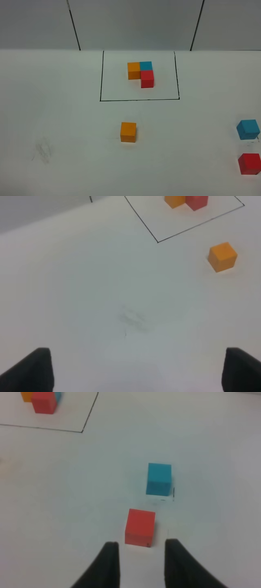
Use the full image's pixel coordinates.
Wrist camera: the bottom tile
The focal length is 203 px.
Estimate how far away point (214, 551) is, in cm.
35.6
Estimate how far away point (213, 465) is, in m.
0.488
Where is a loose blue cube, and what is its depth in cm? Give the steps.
Position in the image: (159, 478)
Endpoints: (158, 495), (161, 464)
Apparent span = √((161 − 158)² + (495 − 464)²) = 31 px
True span ≈ 6.6 cm
Distance from the camera = focal length × true span ÷ apparent span = 203 × 6.6 ÷ 31 = 43.2 cm
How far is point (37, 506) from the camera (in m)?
0.410
